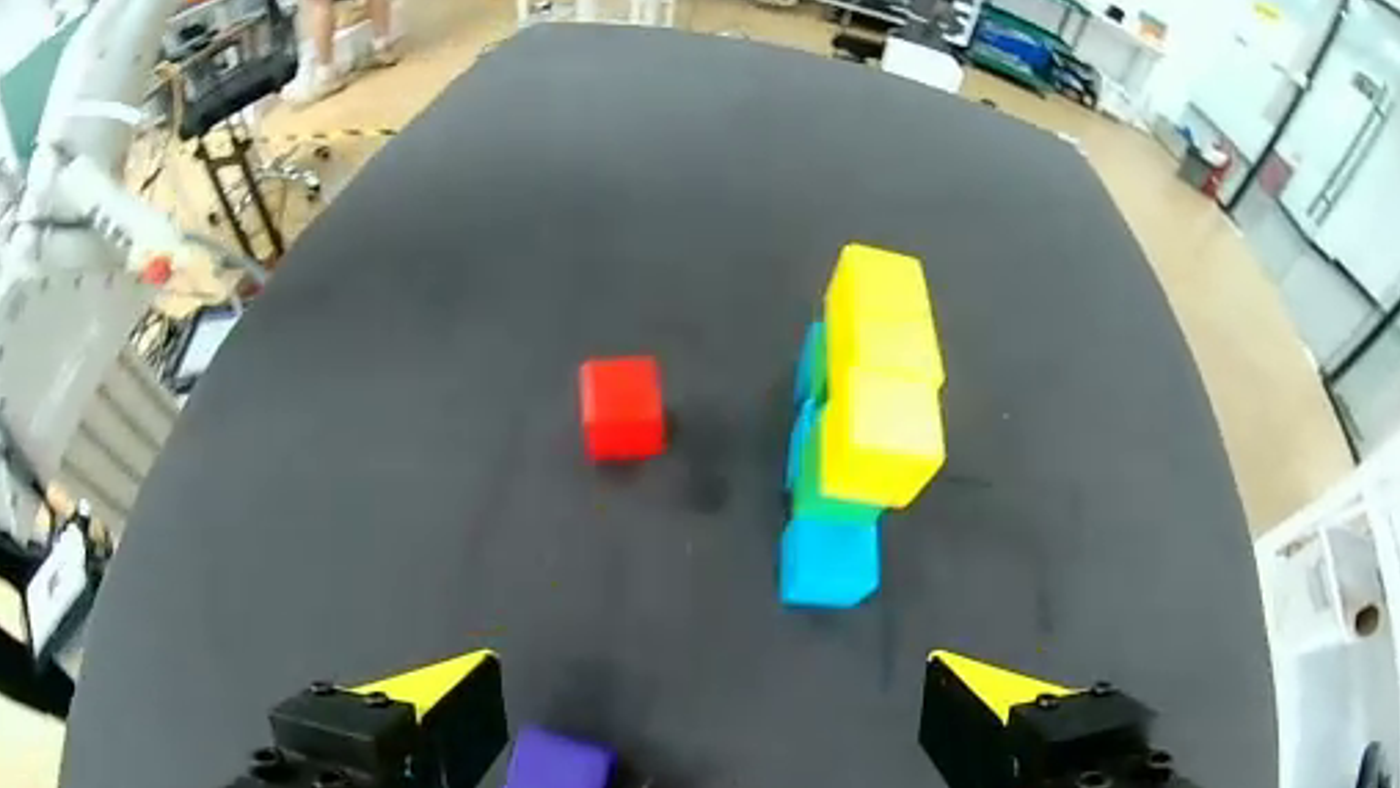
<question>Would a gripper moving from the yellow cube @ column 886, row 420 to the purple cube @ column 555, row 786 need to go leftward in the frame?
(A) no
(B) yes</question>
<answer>(B)</answer>
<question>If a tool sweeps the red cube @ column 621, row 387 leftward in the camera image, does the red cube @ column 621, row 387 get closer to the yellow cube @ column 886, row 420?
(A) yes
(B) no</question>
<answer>(B)</answer>
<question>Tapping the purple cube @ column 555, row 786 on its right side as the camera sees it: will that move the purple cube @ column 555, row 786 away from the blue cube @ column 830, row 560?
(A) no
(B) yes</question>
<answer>(B)</answer>
